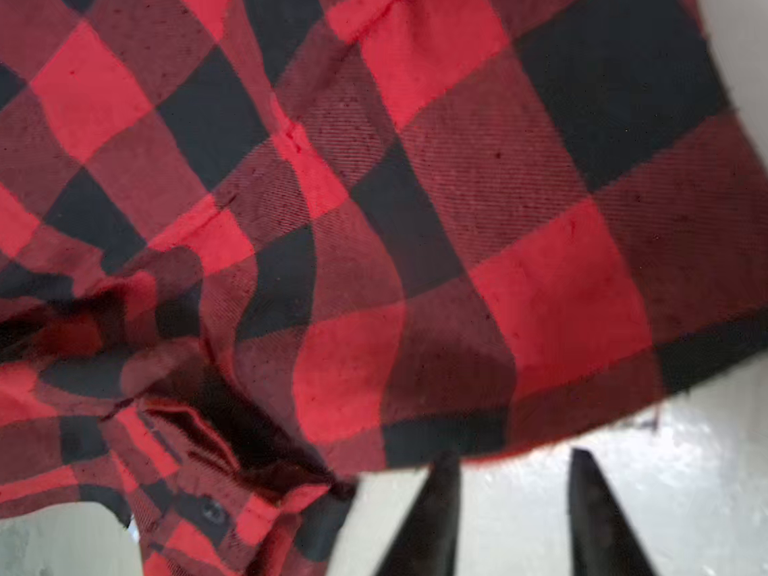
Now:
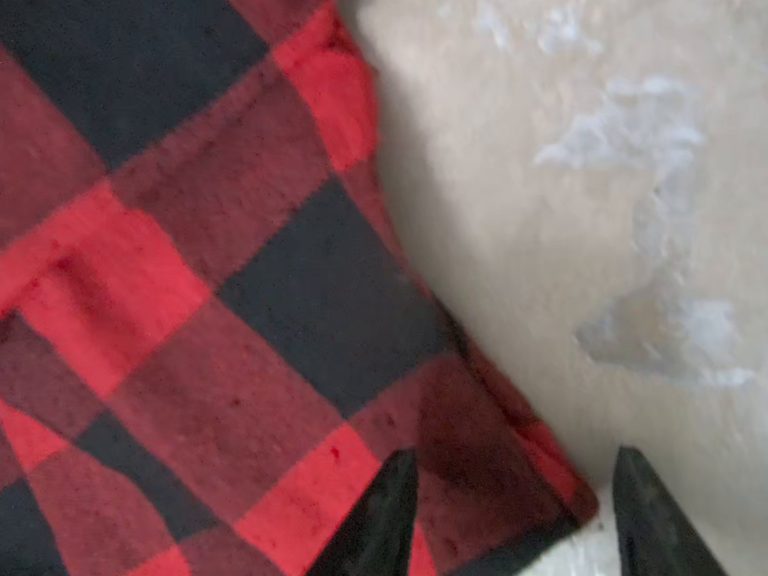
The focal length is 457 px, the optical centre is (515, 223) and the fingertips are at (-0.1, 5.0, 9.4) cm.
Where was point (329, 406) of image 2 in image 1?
[579, 177]
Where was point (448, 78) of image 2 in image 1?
out of view
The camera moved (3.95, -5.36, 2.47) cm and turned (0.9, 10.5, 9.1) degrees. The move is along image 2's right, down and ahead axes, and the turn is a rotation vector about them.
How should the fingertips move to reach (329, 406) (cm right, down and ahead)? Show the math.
In image 1: (579, 177)
Lens distortion: small
Corrected for the turn = (579, 177) rotated by (-0.9, -10.5, -9.1) degrees = (488, 182)
Disparity in y = 182 - 406 = -224 px
Pixels from centre = 182 - 223 = -41 px
Depth = (focal length · move down - pixels from centre · move ahead) / disparity = (457 · (-5.36) - (-41) · 2.47) / (-224) = (-2449.52 - (-101.27)) / (-224) = -2348.25 / (-224) = 10.5 cm
Right of the camera ≈ -4.3 cm
Down from the camera ≈ 3.9 cm
Offset = (right, down, depth) - fingertips = (-4.3, 3.9, 10.5) - (-0.1, 5.0, 9.4) = (-4.2, -1.1, 1.1) cm
Would the fingertips close on that exact spot? maybe
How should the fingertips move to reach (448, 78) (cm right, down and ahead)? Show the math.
In image 1: out of view, so can't triangulate
Estimated depth ≈ 9.6 cm
Right of the camera ≈ -1.4 cm
Down from the camera ≈ -2.9 cm
Offset = (right, down, depth) - fingertips = (-1.4, -2.9, 9.6) - (-0.1, 5.0, 9.4) = (-1.3, -7.9, 0.2) cm
Would the fingertips close on that exact spot? no
